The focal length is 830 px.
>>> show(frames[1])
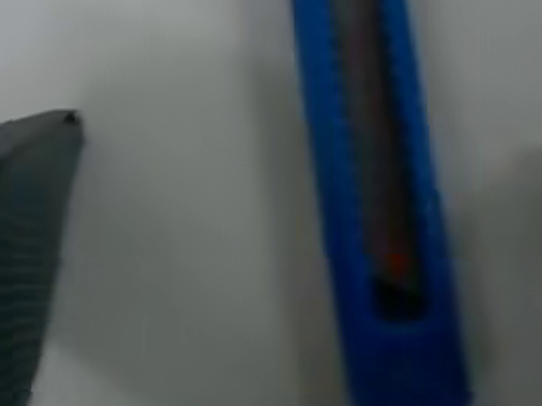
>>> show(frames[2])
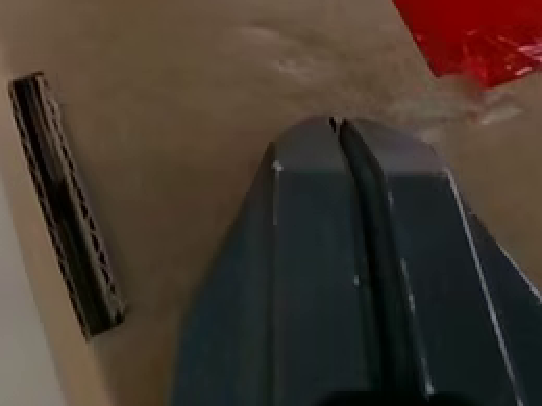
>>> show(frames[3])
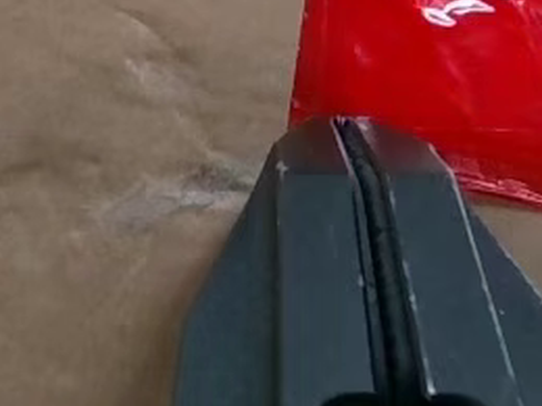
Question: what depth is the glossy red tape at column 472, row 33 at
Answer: 11.8 centimeters

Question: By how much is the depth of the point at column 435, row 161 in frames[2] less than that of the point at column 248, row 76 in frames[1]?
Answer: 2.4 centimeters

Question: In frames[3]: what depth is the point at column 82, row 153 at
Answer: 10.1 centimeters

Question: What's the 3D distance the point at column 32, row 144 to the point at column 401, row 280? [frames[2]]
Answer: 5.2 centimeters

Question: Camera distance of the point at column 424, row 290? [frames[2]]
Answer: 6.5 centimeters

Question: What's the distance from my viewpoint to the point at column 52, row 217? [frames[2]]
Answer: 9.4 centimeters

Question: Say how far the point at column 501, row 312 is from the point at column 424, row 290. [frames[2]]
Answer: 0.6 centimeters

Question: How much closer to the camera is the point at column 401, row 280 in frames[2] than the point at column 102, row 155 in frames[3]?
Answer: 3.5 centimeters

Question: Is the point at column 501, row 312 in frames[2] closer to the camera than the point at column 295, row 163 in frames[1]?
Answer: yes

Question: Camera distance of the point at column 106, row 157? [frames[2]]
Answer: 10.0 centimeters

